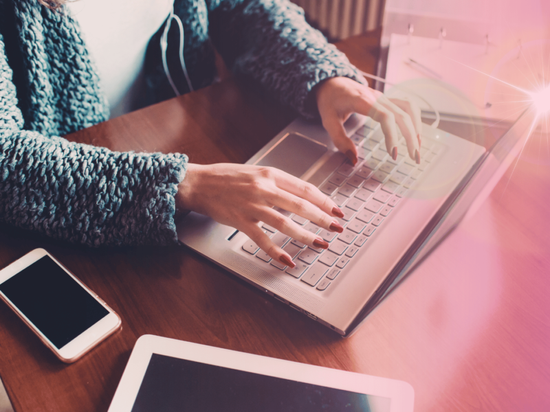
<question>Can you estimate how far the white earphone cord located at (181, 51) is from the laptop located at (368, 222), in m? Tell me briefly.</question>
<answer>0.397 m</answer>
<question>How long is the laptop, as best you can tell, in m? Tell me briefly.</question>
<answer>I'd put the laptop at 0.343 m.</answer>
<question>Checking: how far is the white earphone cord located at (181, 51) from my camera right now, in m? Tell me briefly.</question>
<answer>The white earphone cord located at (181, 51) sits about 0.680 m away.</answer>
